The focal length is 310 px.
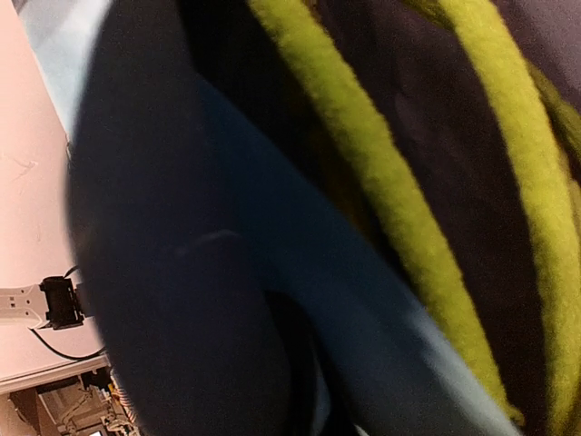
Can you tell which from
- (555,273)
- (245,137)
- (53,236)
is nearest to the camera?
(555,273)

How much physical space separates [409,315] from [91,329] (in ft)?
2.585

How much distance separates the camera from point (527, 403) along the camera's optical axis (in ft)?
0.148

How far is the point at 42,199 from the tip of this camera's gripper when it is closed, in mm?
740

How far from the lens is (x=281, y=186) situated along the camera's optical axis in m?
0.064

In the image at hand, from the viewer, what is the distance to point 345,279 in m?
0.060

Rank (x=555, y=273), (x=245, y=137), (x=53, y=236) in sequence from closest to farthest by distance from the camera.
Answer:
(x=555, y=273) < (x=245, y=137) < (x=53, y=236)

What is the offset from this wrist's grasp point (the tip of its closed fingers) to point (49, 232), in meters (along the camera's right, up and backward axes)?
(-0.574, 0.018, -0.467)

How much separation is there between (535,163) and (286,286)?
5.6cm

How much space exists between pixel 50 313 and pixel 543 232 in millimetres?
551

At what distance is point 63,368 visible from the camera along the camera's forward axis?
0.557m

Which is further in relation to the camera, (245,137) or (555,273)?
(245,137)

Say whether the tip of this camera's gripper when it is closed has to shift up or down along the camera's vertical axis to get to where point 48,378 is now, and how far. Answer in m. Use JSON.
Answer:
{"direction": "down", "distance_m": 0.354}

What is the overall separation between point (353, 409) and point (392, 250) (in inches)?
1.50

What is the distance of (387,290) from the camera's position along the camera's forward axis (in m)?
0.057

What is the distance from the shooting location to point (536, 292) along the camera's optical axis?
1.81 inches

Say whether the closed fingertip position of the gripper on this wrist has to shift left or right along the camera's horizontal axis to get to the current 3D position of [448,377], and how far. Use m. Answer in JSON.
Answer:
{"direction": "right", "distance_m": 0.029}

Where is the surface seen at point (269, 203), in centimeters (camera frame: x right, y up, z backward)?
(-0.5, 0.3, -6.5)

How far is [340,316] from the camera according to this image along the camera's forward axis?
0.199 ft

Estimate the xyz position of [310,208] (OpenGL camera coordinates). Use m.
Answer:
(0.003, 0.002, -0.063)

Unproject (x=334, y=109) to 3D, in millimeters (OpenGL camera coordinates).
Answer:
(8, 22, -60)

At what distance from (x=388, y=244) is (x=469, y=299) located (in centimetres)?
2.0

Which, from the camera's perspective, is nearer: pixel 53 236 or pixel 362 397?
pixel 362 397

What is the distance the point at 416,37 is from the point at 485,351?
66 millimetres

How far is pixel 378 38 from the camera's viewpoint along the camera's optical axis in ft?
0.185

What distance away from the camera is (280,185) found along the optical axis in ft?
0.211
